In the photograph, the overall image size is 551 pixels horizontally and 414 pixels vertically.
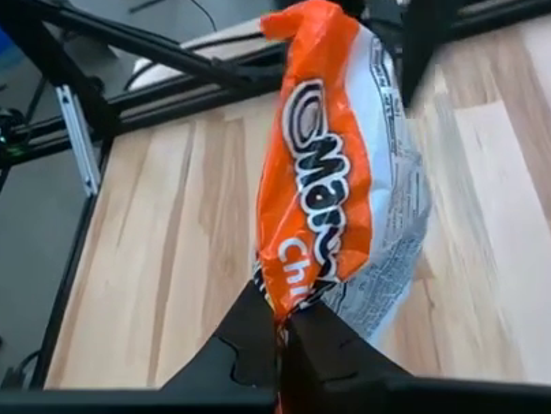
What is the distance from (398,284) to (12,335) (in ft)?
5.860

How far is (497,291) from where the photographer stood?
364 mm

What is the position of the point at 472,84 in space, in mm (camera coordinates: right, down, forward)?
(201, -126, 489)

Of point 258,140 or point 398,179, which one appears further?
point 258,140

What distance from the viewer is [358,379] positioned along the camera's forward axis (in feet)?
0.200

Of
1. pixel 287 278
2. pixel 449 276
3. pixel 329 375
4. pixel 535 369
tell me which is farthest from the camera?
pixel 449 276

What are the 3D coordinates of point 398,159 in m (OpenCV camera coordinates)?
(0.027, -0.010, 0.102)

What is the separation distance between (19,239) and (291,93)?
2064 mm

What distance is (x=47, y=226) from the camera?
1.807 metres

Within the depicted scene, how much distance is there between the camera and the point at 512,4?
51.4 cm

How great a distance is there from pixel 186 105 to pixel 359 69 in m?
0.545

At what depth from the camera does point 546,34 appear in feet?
1.620

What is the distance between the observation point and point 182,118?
622 millimetres

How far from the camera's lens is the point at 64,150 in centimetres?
67.8

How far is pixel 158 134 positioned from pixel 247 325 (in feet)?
1.901

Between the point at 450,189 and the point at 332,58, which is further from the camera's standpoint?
the point at 450,189

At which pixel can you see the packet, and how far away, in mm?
[334, 201], 93 mm

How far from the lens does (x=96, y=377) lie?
42.7cm
